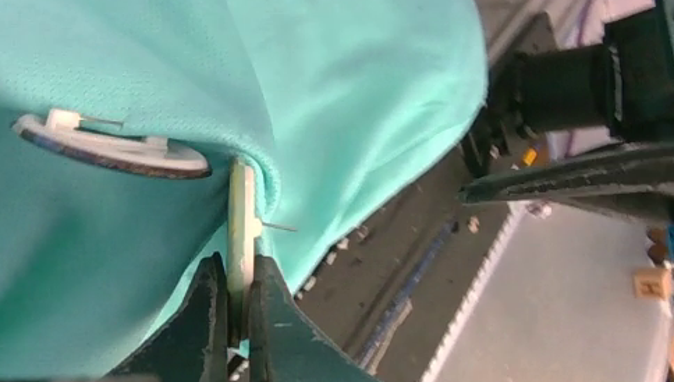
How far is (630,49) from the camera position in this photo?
16.21 inches

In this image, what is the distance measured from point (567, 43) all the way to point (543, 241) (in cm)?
20.3

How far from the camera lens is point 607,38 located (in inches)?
17.04

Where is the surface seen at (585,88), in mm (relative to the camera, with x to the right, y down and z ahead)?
(170, -72, 449)

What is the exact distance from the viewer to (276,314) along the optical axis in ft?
0.332

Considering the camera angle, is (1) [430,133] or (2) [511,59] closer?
(1) [430,133]

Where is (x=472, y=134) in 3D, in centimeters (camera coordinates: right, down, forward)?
(9.1, -3.9, 43.5)

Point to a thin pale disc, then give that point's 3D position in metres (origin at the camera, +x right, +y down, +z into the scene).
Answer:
[244, 212], at (-0.020, 0.005, 0.125)

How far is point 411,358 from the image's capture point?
1.210ft

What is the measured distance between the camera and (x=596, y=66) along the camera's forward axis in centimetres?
44.5

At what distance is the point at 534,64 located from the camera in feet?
1.566

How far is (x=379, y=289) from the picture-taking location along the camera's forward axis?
34.8cm

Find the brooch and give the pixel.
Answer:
(116,147)

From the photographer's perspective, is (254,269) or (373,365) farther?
(373,365)

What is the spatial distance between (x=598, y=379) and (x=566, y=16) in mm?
364

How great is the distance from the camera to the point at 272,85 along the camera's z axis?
28.2 cm

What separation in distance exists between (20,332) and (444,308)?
292 millimetres

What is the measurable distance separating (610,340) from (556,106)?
0.343 meters

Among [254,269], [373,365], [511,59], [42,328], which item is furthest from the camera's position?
[511,59]
